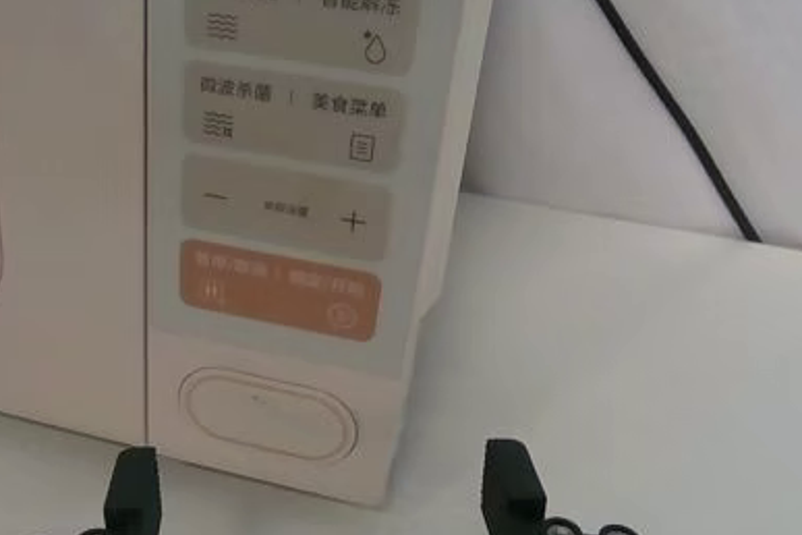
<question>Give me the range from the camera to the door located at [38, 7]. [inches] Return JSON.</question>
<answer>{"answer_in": 8.4}</answer>
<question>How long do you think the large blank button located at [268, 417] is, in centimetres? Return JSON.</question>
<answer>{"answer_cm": 5.5}</answer>
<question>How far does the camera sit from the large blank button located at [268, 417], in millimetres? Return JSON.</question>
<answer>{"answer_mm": 251}</answer>
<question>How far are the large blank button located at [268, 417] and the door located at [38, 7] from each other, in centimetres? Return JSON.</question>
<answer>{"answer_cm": 13.7}</answer>
